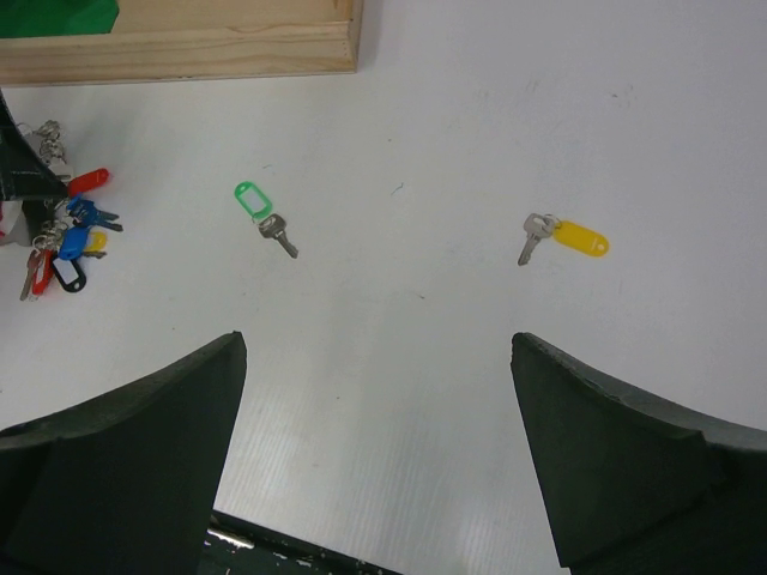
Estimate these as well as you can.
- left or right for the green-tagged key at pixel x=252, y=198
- Left.
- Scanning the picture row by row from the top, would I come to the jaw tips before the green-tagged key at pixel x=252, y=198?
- No.
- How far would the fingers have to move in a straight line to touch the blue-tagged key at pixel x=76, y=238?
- 42.6cm.
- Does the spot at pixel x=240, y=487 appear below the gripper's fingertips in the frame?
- Yes.
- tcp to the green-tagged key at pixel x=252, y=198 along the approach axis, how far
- 27.4cm.
